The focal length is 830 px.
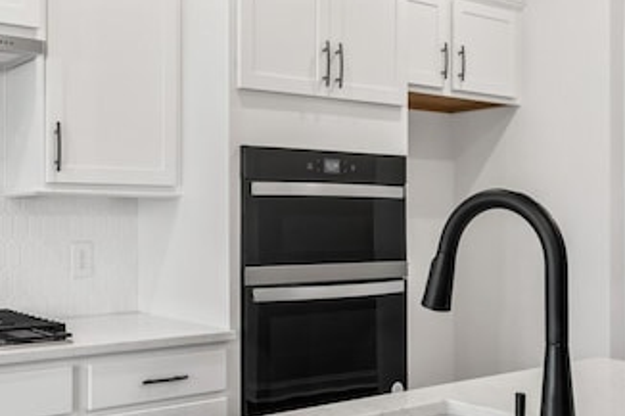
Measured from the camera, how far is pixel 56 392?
235 centimetres

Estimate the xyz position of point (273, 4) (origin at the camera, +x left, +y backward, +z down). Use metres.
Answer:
(0.14, -2.91, -0.71)

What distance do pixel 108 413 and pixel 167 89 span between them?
3.83 feet

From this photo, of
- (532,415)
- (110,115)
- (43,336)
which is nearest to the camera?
(532,415)

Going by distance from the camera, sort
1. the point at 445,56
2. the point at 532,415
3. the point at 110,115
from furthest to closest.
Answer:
the point at 445,56 > the point at 110,115 > the point at 532,415

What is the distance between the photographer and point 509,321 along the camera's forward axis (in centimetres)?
424

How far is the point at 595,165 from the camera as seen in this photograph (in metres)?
3.91

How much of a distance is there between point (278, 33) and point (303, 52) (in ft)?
0.41

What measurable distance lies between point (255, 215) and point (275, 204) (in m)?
0.09

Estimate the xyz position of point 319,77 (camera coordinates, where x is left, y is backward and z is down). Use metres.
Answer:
(-0.02, -3.03, -0.47)

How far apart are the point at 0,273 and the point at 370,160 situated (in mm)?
1414

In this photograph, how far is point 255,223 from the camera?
2.81m

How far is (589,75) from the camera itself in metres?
3.94

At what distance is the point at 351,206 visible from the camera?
3075 millimetres

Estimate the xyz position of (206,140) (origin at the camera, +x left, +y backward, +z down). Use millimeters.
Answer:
(373, -2890, -234)

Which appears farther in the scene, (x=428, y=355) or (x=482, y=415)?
(x=428, y=355)

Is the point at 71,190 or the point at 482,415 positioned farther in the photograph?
the point at 71,190

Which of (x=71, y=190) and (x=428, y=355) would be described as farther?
(x=428, y=355)

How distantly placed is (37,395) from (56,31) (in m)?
1.18

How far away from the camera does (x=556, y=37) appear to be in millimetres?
4069

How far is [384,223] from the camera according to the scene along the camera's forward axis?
318cm

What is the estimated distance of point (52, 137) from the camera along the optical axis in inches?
105

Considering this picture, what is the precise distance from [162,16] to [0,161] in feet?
2.57
